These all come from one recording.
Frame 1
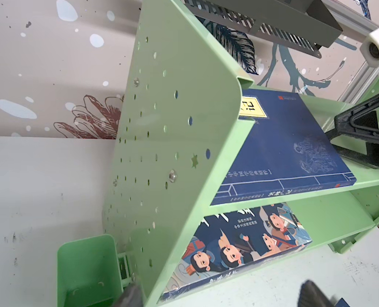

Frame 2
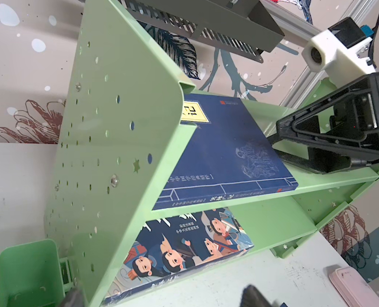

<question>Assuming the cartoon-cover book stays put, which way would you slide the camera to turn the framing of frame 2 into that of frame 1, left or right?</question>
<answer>left</answer>
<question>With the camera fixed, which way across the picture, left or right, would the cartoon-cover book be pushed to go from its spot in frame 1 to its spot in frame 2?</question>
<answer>left</answer>
